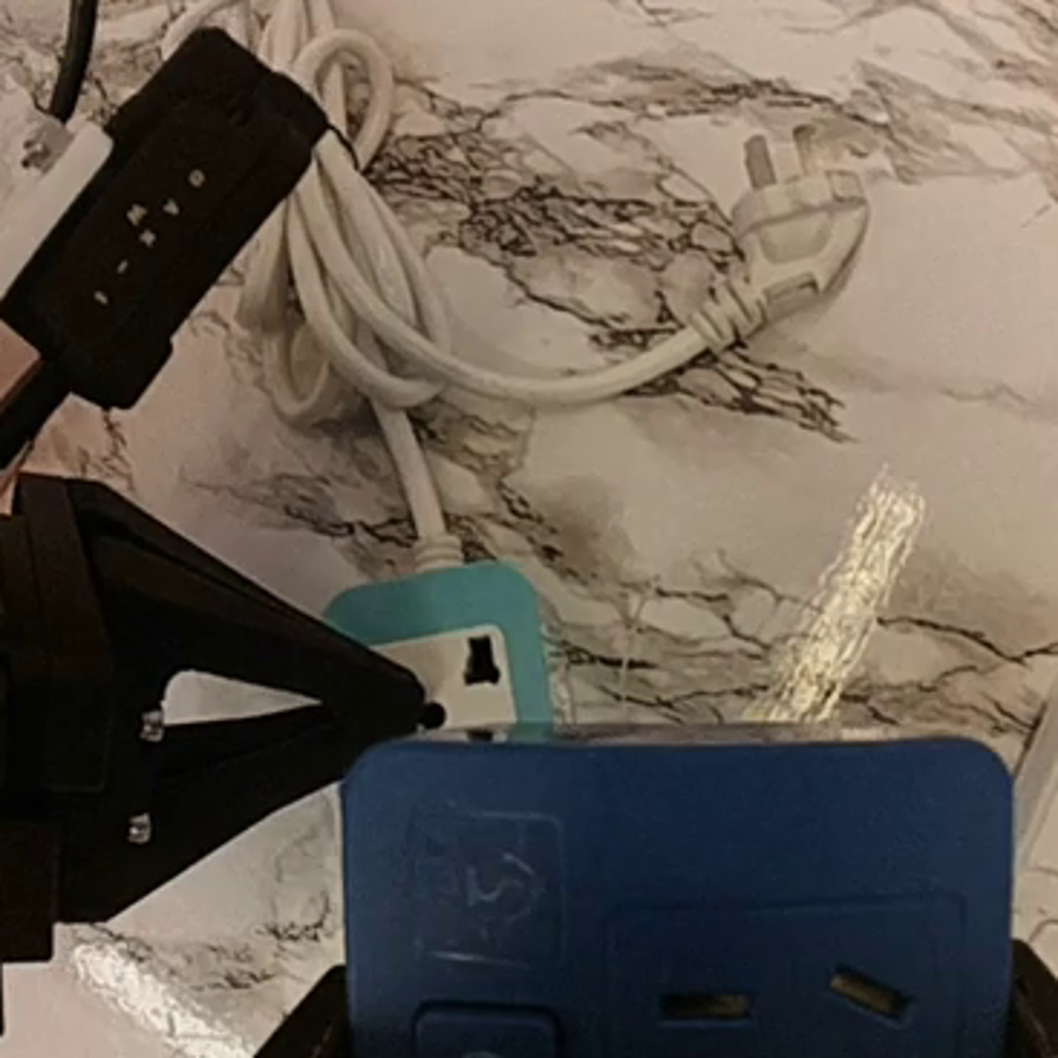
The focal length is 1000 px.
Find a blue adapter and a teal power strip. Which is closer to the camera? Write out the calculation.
Blue adapter: at (664, 975), depth ≈ 7.7 cm
Teal power strip: at (468, 629), depth ≈ 20.6 cm
Comparison: 7.7 < 20.6
Answer: blue adapter
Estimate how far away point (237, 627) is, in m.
0.154
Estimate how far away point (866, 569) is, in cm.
23.5
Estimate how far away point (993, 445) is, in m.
0.241
